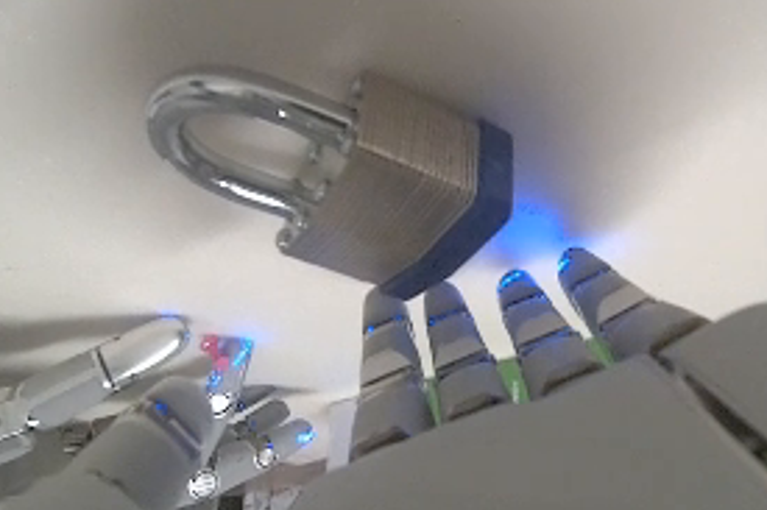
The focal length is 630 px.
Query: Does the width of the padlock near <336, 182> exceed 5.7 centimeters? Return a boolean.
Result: false
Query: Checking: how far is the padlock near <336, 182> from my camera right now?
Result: 12.0 centimeters
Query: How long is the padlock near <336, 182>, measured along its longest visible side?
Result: 7.1 centimeters
